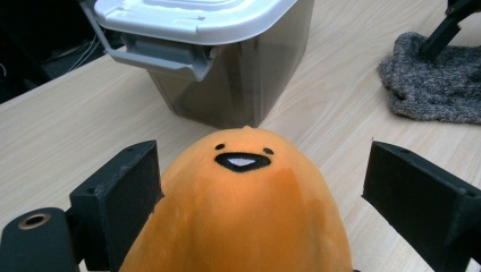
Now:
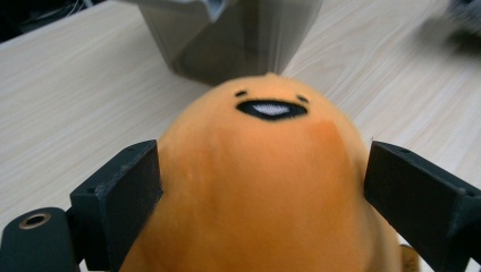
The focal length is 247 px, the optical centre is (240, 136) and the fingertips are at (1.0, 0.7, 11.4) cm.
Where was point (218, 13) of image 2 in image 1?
[204, 74]
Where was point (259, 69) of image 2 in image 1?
[246, 111]
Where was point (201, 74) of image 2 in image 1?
[197, 115]
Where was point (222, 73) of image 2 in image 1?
[216, 114]
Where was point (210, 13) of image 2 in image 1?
[196, 75]
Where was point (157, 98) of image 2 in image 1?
[159, 137]
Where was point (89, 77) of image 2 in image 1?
[101, 119]
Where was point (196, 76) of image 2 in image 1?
[194, 117]
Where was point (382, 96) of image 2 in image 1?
[360, 131]
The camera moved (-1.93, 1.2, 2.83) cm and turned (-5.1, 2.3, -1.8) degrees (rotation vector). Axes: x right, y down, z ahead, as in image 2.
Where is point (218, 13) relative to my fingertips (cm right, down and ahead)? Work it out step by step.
Match in image 1: (204, 74)
Lens distortion: small
Corrected for the turn = (204, 74) rotated by (5.1, -2.3, 1.8) degrees = (195, 48)
Disparity in y = 48 - 13 = 35 px
Pixels from centre = 48 - 136 = -88 px
Depth = (focal length × move down - pixels from centre × move ahead) / disparity = (247 × 1.2 - (-88) × 2.83) / 35 = (296.4 - (-249.04)) / 35 = 545.44 / 35 = 15.6 cm
Right of the camera = (x - centre x) × depth / focal length = (218 - 240) × 15.6 / 247 = -1.4 cm
Down from the camera = (y - centre y) × depth / focal length = (13 - 136) × 15.6 / 247 = -7.8 cm
Offset = (right, down, depth) - fingertips = (-1.4, -7.8, 15.6) - (1.0, 0.7, 11.4) = (-2.4, -8.5, 4.2) cm
Would the fingertips close on that exact spot? no
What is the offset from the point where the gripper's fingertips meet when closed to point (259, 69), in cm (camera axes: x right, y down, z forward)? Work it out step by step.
Match in image 1: (246, 111)
Lens distortion: small
Corrected for the turn = (246, 111) rotated by (5.1, -2.3, 1.8) degrees = (237, 89)
Disparity in x = 237 - 259 = -22 px
Pixels from centre = 237 - 240 = -3 px
Depth = (focal length × move right - pixels from centre × move ahead) / disparity = (247 × (-1.93) - (-3) × 2.83) / (-22) = (-476.71 - (-8.49)) / (-22) = -468.22 / (-22) = 21.3 cm
Right of the camera = (x - centre x) × depth / focal length = (259 - 240) × 21.3 / 247 = 1.6 cm
Down from the camera = (y - centre y) × depth / focal length = (69 - 136) × 21.3 / 247 = -5.8 cm
Offset = (right, down, depth) - fingertips = (1.6, -5.8, 21.3) - (1.0, 0.7, 11.4) = (0.6, -6.5, 9.9) cm
Would the fingertips close on that exact spot? no
